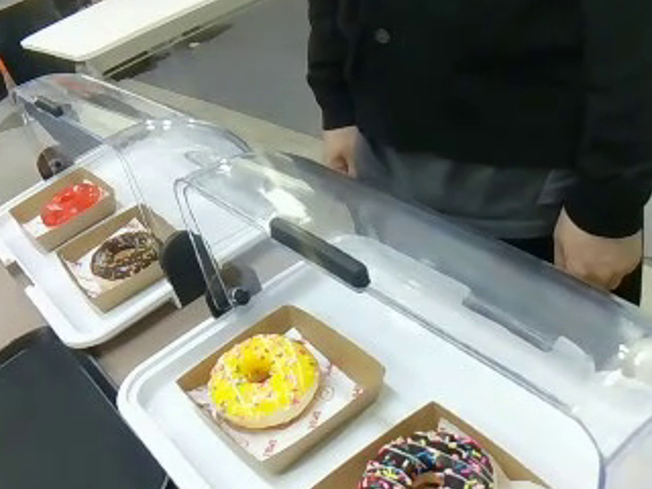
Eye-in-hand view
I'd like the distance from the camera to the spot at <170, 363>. Roughly 66.4 centimetres.
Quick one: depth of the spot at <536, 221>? 76.9 centimetres.
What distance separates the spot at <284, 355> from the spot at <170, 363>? About 12.3 centimetres apart.
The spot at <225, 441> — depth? 58.8 centimetres, roughly.
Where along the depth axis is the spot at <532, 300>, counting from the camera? That's 39.9 centimetres.
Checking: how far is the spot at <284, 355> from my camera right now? The camera is 61.1 centimetres from the spot at <284, 355>.
